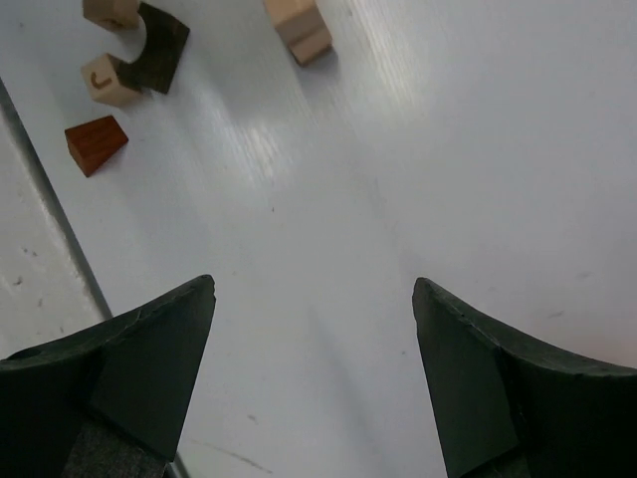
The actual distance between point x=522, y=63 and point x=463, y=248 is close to 14.3 centimetres.
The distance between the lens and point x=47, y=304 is 38.8 centimetres.
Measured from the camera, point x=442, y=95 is 29.8 centimetres away.
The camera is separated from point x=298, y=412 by 35.5 centimetres.
